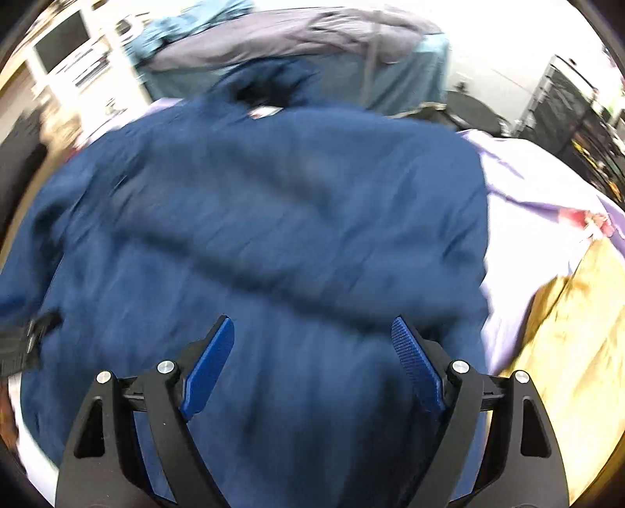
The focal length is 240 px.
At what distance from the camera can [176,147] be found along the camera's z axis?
23.6 cm

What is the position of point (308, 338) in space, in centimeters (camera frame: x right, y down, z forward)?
(-0.3, 6.9, 18.6)

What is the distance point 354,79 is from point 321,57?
0.124 metres

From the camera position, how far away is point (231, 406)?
0.539 feet

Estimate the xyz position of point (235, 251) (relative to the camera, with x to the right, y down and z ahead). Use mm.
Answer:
(-66, -2, 201)

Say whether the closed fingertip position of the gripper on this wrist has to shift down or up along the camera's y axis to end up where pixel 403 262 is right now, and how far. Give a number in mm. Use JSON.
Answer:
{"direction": "up", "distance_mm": 30}

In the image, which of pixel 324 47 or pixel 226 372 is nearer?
pixel 226 372

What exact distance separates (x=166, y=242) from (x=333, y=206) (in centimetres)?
17.9

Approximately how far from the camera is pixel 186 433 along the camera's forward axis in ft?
0.148

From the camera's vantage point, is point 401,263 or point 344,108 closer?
point 401,263

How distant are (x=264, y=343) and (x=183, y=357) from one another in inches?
4.67

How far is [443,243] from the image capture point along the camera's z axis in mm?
175

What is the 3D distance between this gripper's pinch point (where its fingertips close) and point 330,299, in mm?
53

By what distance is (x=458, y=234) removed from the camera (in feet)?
0.565

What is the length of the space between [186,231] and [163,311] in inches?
3.33

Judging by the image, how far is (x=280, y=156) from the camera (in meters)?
0.215

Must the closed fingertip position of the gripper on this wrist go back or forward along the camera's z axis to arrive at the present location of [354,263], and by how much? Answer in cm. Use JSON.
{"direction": "forward", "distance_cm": 4.9}

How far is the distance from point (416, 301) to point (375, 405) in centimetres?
8.8

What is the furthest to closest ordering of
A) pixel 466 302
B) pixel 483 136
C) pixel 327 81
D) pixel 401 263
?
pixel 327 81, pixel 483 136, pixel 401 263, pixel 466 302

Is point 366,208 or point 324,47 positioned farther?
point 324,47

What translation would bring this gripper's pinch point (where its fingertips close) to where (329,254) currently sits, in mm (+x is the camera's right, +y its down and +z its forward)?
(13, -36, 57)

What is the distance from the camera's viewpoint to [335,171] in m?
0.206

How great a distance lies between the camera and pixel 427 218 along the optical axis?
0.183 metres

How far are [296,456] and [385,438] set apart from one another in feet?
0.234

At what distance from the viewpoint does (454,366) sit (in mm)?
68

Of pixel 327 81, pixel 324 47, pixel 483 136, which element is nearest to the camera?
pixel 483 136

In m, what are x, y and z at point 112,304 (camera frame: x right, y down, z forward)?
(-0.226, 0.058, 0.199)
